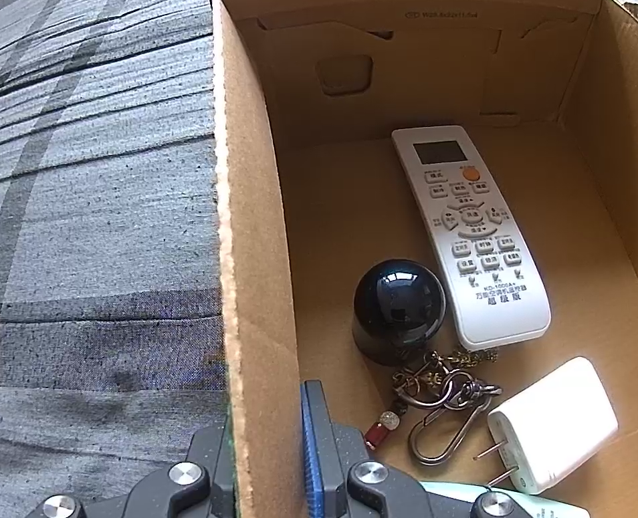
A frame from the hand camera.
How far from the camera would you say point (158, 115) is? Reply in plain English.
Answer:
The distance from the camera to point (158, 115) is 26.7 cm.
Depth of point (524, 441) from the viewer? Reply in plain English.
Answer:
The estimated depth of point (524, 441) from the camera is 13.7 cm.
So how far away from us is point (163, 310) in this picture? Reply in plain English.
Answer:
Relative to the camera, point (163, 310) sits at a depth of 19.7 cm.
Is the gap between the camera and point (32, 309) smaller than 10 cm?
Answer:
No.
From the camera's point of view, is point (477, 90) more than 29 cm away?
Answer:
No.
